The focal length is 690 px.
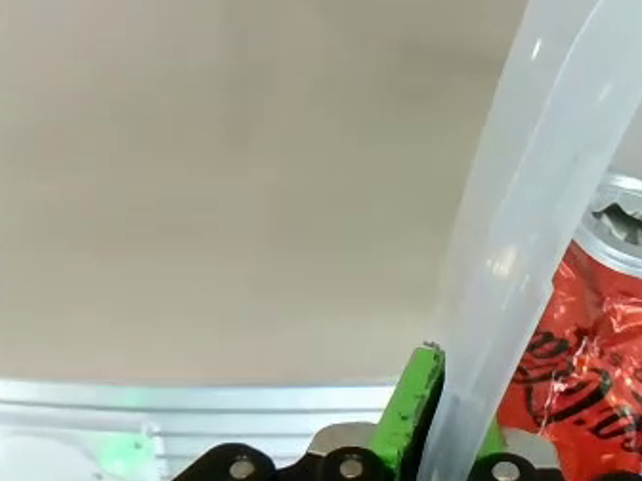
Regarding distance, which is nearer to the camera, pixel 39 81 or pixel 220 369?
pixel 39 81

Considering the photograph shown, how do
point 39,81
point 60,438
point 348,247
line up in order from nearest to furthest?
point 39,81 → point 348,247 → point 60,438

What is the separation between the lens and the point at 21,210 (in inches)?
13.36

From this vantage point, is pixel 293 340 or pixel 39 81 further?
pixel 293 340

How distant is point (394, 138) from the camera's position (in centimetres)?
32.5

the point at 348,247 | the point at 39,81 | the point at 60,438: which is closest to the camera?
the point at 39,81

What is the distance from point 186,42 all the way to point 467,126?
0.138 metres

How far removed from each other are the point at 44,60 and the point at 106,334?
0.515ft

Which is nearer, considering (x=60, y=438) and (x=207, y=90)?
(x=207, y=90)

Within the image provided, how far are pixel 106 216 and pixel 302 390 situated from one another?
0.307 m

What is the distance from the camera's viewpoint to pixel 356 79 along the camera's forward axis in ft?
1.021

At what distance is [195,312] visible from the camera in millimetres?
372

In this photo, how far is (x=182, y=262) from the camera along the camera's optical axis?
0.356 m

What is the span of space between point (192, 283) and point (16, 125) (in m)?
0.123

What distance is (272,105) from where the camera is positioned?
317mm

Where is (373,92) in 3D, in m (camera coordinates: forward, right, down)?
(0.314, 0.024, -0.068)

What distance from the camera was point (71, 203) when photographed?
1.109 feet

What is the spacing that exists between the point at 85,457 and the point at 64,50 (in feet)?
1.442

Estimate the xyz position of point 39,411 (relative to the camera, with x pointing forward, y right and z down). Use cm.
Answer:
(60.3, -26.7, 15.9)

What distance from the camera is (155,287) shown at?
363 mm

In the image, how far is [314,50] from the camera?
11.96 inches

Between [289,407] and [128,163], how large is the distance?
0.341 metres

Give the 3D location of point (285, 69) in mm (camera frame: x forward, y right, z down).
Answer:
(308, -17, -77)
